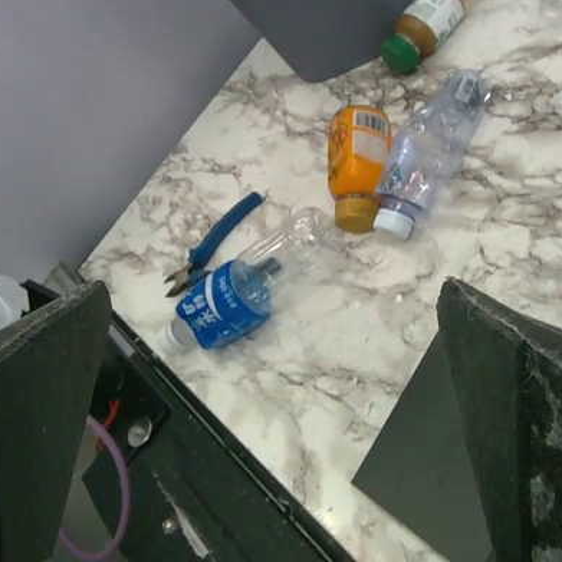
Would a line sliding down from the top of the photo reach the orange bottle @ (361, 130) before the white cap @ (395, 223)?
[a] no
[b] yes
-> b
If I push the white cap @ (395, 223) from its right side, will it move away from the centre or toward the centre of the photo?
[a] toward the centre
[b] away from the centre
-> a
